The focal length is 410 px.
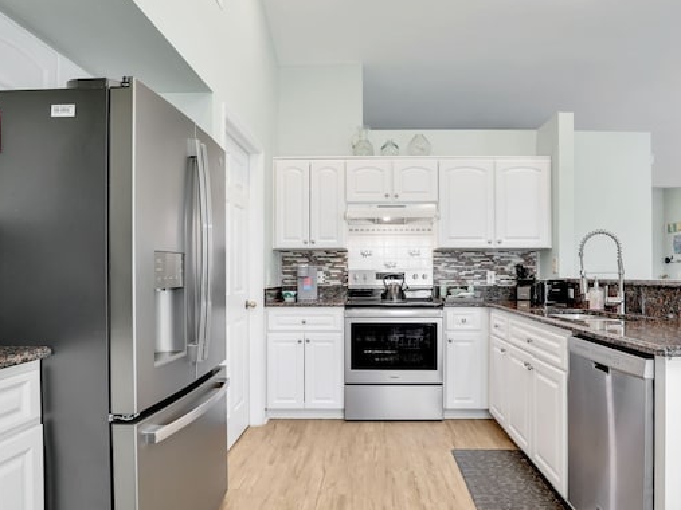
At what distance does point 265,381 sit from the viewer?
10.7 ft

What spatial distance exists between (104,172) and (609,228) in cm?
461

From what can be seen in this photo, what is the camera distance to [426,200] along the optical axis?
3649 millimetres

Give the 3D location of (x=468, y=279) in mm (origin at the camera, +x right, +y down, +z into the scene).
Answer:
(1248, 246, 3952)

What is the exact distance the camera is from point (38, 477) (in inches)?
47.8

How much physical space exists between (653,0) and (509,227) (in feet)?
6.25

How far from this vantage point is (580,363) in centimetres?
175

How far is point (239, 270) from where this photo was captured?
9.53 ft

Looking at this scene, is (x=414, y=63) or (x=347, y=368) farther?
(x=414, y=63)

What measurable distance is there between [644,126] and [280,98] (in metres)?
4.87

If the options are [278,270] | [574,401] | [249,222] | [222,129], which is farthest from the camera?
[278,270]

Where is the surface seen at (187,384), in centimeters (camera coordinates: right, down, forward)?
(-58, 49, 157)

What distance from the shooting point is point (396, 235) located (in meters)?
3.91

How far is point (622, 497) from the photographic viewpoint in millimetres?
1438

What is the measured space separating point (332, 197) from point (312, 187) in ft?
0.66

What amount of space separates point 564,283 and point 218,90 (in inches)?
109

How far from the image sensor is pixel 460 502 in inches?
78.6

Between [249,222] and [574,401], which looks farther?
[249,222]

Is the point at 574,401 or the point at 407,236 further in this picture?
the point at 407,236

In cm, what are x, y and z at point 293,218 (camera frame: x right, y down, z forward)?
(-41, -32, 368)

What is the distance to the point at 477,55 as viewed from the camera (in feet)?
12.4

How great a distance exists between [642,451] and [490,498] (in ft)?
3.06

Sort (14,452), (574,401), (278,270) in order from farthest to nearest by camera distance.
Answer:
(278,270), (574,401), (14,452)
